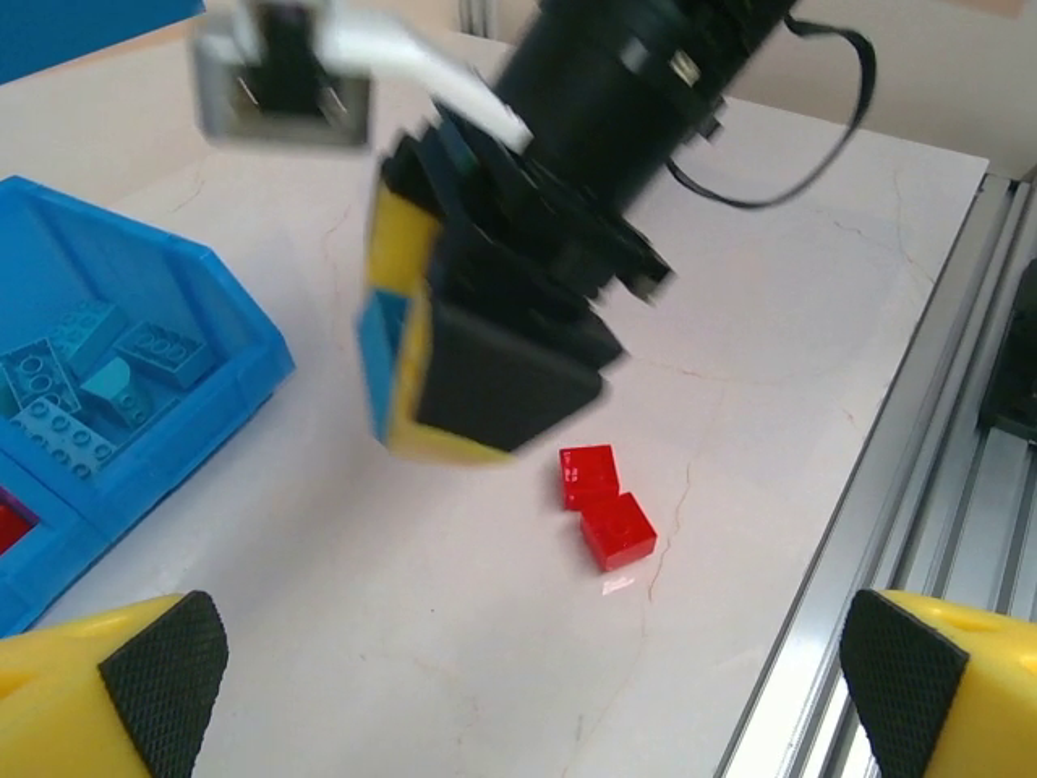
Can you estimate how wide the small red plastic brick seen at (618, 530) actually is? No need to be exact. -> Around 3 cm
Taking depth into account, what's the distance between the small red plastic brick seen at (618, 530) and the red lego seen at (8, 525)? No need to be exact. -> Around 34 cm
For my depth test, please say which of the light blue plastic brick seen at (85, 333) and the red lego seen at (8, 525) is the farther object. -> The light blue plastic brick
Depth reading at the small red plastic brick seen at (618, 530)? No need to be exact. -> Around 35 cm
